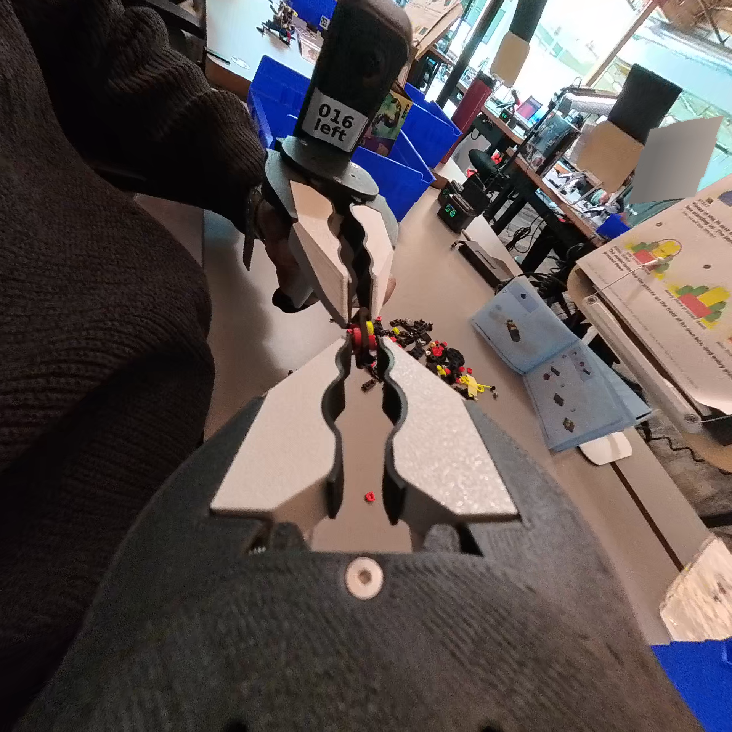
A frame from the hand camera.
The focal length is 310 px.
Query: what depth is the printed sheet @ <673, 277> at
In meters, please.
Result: 0.410 m
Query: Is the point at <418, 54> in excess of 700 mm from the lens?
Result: yes
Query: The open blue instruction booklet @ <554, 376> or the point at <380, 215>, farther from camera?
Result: the open blue instruction booklet @ <554, 376>
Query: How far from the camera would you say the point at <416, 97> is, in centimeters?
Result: 88.1 cm
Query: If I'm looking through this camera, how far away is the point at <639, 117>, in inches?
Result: 57.8 in
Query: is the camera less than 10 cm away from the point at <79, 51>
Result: no
